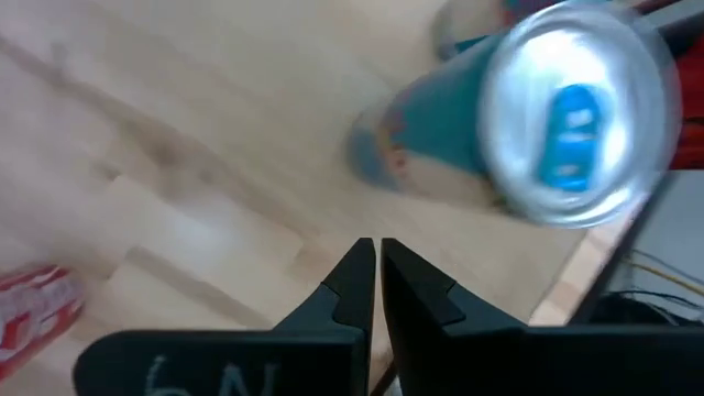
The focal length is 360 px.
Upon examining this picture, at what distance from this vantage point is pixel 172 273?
329 millimetres

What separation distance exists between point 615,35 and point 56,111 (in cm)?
38.0

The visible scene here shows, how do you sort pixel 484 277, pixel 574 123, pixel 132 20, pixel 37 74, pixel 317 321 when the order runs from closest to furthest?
pixel 317 321 < pixel 574 123 < pixel 132 20 < pixel 484 277 < pixel 37 74

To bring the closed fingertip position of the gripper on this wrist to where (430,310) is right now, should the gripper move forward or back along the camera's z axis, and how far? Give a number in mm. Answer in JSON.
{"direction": "back", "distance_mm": 46}

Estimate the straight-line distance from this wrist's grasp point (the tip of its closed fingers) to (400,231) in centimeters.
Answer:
11.0

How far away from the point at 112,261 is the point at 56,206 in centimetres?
6.5

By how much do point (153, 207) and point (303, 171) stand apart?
19.4 cm

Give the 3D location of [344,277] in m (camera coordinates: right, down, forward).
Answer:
(-0.001, 0.018, 0.077)

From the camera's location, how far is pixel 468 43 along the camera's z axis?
18.2 centimetres

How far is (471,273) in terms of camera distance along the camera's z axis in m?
0.230

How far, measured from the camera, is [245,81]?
0.631ft

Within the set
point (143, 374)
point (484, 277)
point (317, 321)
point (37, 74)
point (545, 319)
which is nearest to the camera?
point (143, 374)

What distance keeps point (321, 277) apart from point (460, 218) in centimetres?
17.9

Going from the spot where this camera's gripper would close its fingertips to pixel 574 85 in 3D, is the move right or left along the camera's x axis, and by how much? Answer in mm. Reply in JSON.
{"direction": "right", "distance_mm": 41}

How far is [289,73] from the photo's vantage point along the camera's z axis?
0.646 ft

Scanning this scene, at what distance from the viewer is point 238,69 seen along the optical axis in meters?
0.191

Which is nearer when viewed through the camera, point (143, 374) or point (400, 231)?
point (143, 374)

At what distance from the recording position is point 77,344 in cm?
31.6

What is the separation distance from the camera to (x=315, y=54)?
0.653 feet

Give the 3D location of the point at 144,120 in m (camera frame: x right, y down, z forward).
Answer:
(-0.182, -0.066, 0.315)

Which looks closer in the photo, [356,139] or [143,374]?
[143,374]

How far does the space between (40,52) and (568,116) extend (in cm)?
38.7

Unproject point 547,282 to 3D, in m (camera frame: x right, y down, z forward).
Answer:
(0.134, 0.060, 0.243)

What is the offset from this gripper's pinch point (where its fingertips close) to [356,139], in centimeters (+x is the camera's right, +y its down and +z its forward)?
(-0.7, -5.0, 9.7)

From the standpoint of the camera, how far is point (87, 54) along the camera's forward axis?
30.1 cm

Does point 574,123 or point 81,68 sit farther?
point 81,68

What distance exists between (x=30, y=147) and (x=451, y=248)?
348mm
